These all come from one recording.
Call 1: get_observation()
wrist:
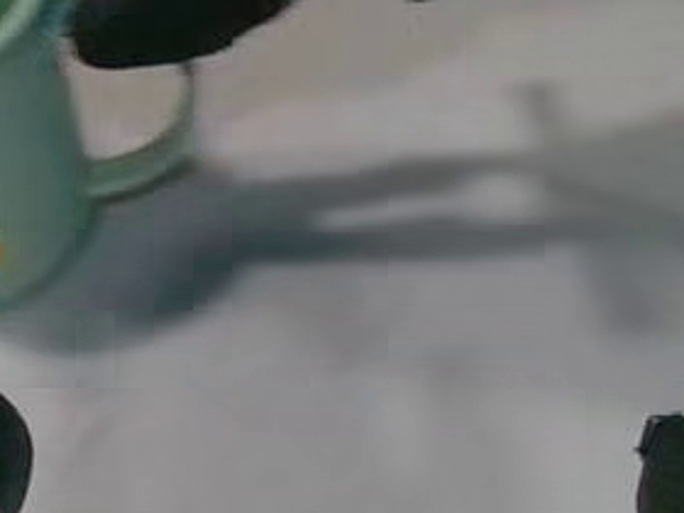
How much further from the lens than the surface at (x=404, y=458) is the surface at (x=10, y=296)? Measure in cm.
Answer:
around 3.6 centimetres
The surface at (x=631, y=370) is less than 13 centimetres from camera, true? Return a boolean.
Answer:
false
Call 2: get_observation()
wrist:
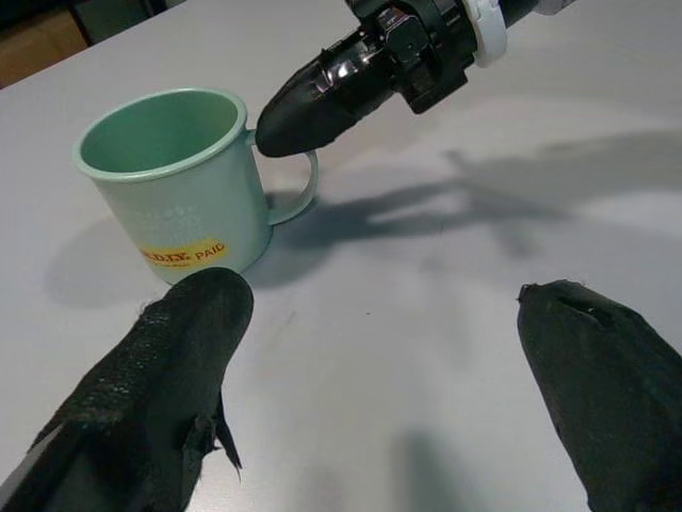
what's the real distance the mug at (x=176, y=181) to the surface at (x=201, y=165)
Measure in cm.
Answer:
around 1.4 centimetres
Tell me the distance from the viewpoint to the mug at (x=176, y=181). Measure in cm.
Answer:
around 19.6 centimetres
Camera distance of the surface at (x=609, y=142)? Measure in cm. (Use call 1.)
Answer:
around 31.0 centimetres
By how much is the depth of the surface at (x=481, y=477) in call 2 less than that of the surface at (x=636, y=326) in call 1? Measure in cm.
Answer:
8.7 centimetres
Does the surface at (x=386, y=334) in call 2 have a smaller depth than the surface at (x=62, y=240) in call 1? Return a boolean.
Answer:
true
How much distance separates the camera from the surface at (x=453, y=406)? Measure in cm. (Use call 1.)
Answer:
around 24.2 centimetres
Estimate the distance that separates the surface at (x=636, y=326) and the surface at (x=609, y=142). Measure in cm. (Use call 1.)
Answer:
around 7.2 centimetres
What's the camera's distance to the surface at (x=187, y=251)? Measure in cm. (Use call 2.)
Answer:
around 22.8 centimetres
